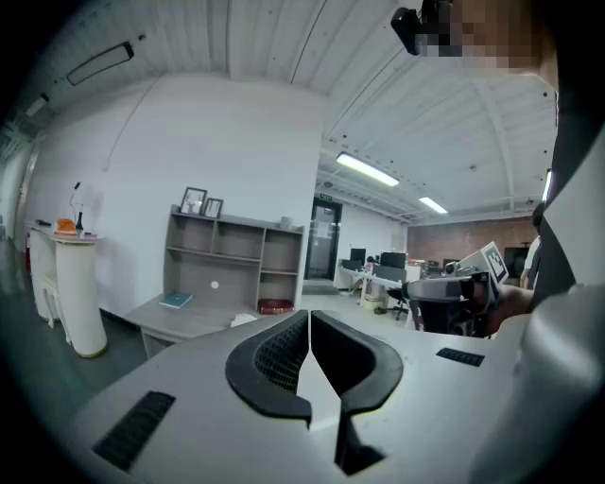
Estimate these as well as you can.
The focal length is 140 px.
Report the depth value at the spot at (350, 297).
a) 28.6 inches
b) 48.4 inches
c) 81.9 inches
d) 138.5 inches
d

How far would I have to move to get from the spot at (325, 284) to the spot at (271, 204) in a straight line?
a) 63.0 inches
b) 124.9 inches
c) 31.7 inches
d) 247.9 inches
b

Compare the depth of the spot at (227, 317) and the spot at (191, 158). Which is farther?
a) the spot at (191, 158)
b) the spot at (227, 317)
a

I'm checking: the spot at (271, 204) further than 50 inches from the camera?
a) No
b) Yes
a

